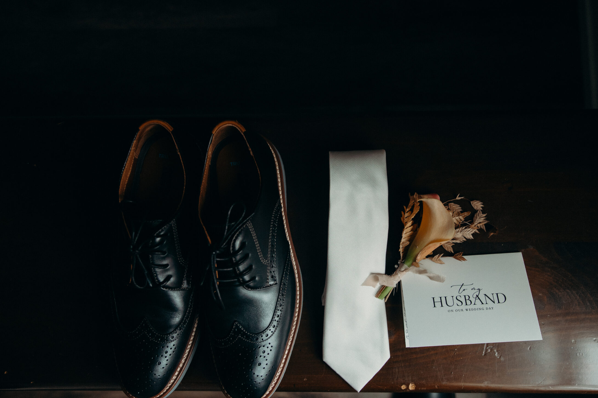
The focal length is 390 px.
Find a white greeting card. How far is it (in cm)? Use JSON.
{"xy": [469, 302], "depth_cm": 42.0}
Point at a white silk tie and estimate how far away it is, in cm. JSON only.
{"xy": [354, 265], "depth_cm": 41.9}
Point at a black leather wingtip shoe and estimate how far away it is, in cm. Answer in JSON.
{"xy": [249, 263], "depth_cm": 39.0}
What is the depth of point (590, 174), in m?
0.449
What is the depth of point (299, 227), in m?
0.444
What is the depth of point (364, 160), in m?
0.436
